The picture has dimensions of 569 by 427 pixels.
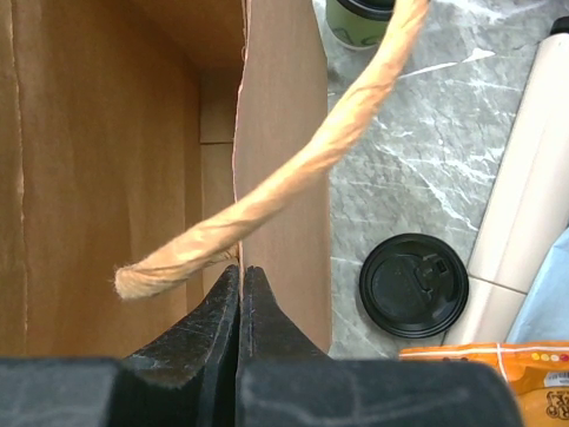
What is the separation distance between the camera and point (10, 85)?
0.568ft

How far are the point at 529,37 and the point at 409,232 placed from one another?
0.711ft

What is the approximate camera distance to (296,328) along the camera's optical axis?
9.3 centimetres

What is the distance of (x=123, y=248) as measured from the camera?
25.8 centimetres

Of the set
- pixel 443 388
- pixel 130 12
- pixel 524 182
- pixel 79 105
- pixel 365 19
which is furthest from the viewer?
pixel 524 182

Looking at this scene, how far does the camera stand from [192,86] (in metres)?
0.375

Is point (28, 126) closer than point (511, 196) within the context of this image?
Yes

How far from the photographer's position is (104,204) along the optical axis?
240mm

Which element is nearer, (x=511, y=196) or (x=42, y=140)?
(x=42, y=140)

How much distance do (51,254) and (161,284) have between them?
0.375 feet

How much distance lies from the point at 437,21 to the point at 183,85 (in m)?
0.255

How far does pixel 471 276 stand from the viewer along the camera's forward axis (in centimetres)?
42.5

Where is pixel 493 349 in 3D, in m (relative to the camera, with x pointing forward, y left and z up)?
(0.375, -0.166, -0.109)

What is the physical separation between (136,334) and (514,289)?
12.81 inches

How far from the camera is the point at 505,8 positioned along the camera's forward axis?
44.8 centimetres

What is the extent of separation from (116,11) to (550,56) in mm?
376

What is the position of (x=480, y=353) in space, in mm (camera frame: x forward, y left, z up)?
(376, -156, -112)

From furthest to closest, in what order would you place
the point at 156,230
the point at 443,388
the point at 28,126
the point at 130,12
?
the point at 156,230, the point at 130,12, the point at 28,126, the point at 443,388

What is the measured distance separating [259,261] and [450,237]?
329mm

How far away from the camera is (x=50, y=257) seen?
0.194 m

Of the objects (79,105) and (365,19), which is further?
(365,19)

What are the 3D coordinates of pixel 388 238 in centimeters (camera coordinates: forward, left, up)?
(42.0, -9.2, -2.3)

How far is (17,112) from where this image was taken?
17.7 centimetres
